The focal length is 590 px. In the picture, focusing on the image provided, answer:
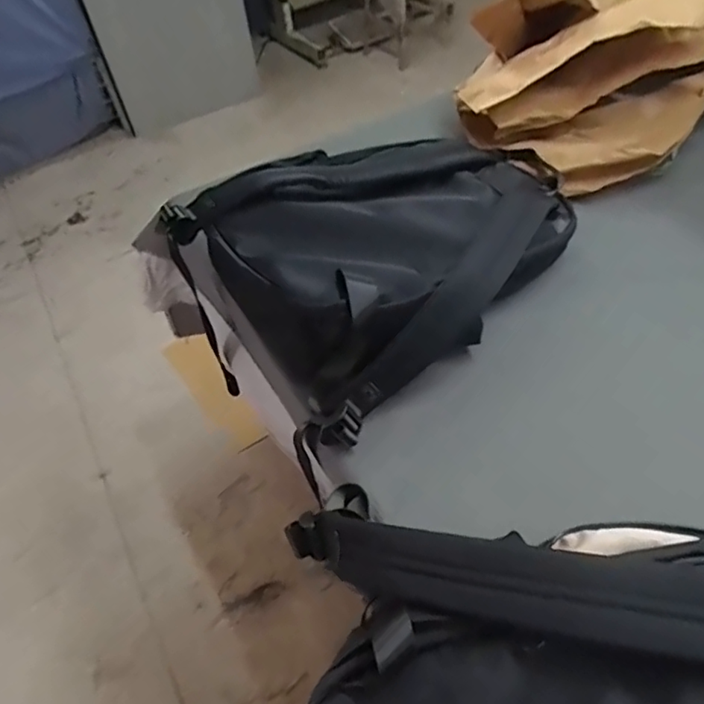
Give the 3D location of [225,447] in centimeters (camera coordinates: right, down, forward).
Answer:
(-32.8, 24.7, 152.3)

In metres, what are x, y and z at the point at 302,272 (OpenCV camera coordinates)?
(-0.042, -0.068, 0.503)

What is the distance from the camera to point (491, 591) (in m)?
0.352

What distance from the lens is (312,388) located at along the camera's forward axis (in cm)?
52.0

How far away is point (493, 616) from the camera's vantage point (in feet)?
1.150

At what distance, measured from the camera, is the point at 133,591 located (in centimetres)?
135.4

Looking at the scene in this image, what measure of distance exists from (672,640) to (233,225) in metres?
0.488

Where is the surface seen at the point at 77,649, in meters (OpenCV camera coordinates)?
(-0.628, 0.683, 1.344)

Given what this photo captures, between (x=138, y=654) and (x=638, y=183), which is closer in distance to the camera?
(x=638, y=183)

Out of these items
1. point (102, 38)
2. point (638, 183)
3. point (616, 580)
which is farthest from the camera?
point (102, 38)

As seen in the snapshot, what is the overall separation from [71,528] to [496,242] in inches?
55.91

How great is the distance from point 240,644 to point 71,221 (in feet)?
6.782

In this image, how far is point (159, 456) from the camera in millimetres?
1584

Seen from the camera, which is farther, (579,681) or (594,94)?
(594,94)

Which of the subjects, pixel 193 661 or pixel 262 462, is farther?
pixel 262 462

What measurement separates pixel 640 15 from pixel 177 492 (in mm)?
1375

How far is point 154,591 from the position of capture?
132.6 cm

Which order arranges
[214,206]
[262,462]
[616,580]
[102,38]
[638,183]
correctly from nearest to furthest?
[616,580], [214,206], [638,183], [262,462], [102,38]

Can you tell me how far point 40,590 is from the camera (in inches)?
56.76

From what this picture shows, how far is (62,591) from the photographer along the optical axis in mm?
1429

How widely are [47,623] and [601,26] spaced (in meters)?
1.637

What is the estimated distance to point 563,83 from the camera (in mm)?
771

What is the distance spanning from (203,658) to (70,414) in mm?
866
